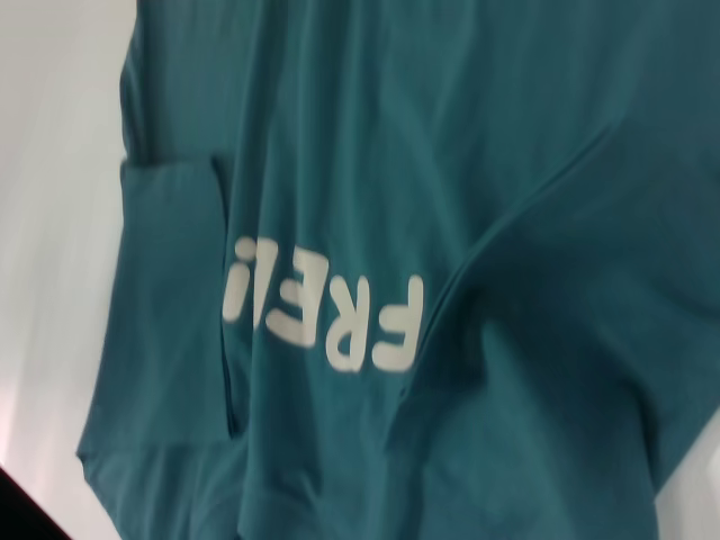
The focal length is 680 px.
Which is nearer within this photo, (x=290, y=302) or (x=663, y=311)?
(x=663, y=311)

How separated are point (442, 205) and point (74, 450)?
410 millimetres

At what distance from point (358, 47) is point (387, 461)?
8.65 inches

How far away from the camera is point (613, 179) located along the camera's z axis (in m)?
0.272

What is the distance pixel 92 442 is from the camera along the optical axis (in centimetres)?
51.2

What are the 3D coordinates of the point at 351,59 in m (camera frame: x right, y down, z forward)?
(-0.008, -0.119, 0.378)

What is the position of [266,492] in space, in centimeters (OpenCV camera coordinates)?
(-5.5, 11.8, 37.2)

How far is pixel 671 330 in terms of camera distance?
25.1 centimetres

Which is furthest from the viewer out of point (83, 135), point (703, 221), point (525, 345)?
point (83, 135)

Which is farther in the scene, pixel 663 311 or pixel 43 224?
pixel 43 224

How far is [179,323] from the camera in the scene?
0.454 metres

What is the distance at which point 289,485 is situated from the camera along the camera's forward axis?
37.0 centimetres

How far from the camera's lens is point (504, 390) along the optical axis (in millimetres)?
290

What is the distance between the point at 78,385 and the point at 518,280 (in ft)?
1.389

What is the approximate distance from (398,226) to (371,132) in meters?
0.057

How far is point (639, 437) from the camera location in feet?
0.859

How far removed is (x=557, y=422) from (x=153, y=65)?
1.314 feet

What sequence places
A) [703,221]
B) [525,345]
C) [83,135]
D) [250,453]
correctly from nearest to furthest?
1. [703,221]
2. [525,345]
3. [250,453]
4. [83,135]

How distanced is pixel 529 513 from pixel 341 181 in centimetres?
19.3

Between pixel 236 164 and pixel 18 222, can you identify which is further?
pixel 18 222

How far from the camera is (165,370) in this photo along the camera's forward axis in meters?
0.457

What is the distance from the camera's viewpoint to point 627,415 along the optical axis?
10.29 inches

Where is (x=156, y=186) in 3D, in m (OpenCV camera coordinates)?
(-0.146, -0.061, 0.476)
